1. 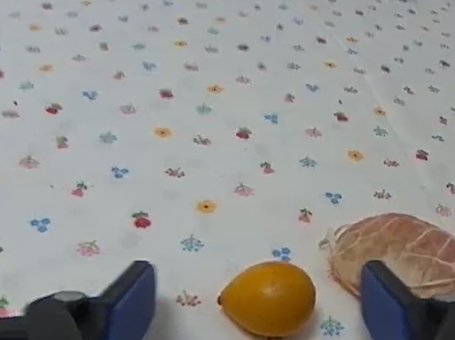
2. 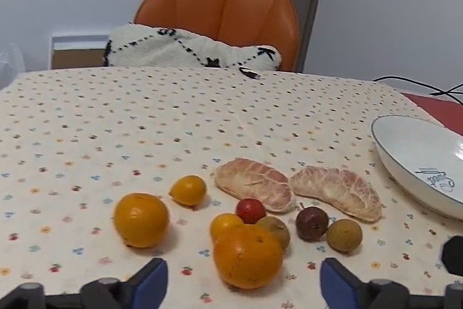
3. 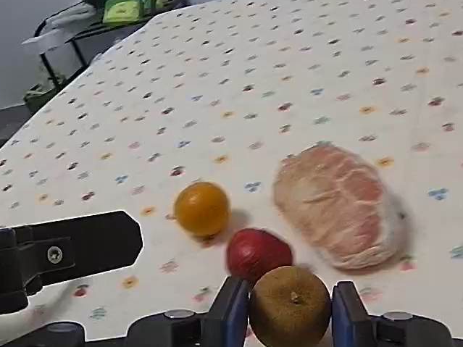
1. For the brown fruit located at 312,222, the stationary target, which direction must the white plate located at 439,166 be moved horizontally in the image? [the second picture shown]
left
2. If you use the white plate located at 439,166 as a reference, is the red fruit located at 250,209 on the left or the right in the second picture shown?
left
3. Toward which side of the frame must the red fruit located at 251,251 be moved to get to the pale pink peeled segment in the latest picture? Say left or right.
right
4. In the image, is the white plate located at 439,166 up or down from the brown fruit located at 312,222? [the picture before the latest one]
up
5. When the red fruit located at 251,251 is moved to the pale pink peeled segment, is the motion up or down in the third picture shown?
up
